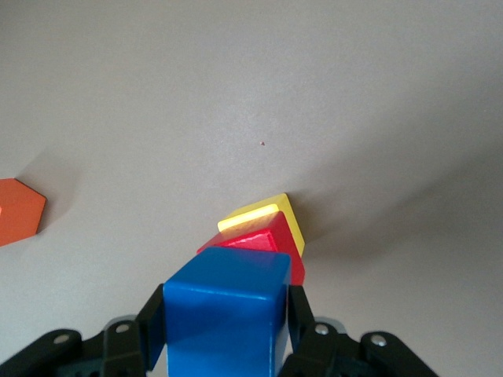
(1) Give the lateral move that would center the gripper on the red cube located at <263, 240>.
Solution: Just about 0.7 inches right.
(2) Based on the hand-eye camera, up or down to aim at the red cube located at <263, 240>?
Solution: Looks like up.
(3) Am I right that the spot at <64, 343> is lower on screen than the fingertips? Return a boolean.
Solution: True.
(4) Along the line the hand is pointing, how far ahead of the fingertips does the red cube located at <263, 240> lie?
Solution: 0.6 inches along the approach axis.
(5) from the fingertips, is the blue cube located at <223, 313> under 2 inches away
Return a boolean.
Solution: true
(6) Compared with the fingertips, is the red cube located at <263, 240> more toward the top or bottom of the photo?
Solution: The red cube located at <263, 240> is nearer the top of the photo than the fingertips.
